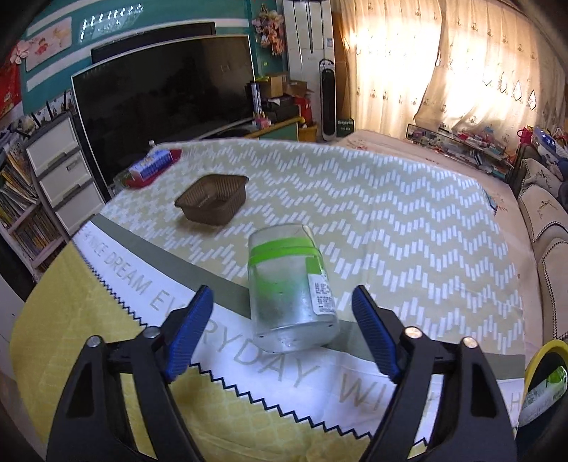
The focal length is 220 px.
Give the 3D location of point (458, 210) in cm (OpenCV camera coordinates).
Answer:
(21.0, -2.6, 19.6)

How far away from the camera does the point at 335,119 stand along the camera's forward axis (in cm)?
208.8

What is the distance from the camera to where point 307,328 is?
103mm

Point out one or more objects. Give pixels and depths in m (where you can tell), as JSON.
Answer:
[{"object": "green band", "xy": [284, 247]}, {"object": "brown plastic tray", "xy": [213, 201]}, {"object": "cloth-covered table", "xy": [408, 231], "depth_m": 0.194}, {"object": "yellow-rimmed bin", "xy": [545, 380]}]

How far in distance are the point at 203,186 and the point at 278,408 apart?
0.24m

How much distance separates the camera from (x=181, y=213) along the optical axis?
9.90 inches

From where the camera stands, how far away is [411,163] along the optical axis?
252mm

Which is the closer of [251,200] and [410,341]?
[410,341]

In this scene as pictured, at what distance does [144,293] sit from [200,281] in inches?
2.32

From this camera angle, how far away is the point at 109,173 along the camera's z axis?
106.8 centimetres

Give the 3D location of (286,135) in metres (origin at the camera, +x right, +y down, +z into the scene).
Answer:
(0.039, -0.884, 1.853)

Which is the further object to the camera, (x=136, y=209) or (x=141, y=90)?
(x=141, y=90)

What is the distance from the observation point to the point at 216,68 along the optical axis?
1318 millimetres

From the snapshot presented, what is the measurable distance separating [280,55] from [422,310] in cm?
262.8

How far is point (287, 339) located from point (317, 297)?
0.03m

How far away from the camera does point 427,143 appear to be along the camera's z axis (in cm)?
177.4

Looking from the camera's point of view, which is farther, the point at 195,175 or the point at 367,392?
the point at 195,175

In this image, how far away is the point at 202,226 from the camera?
0.23 meters
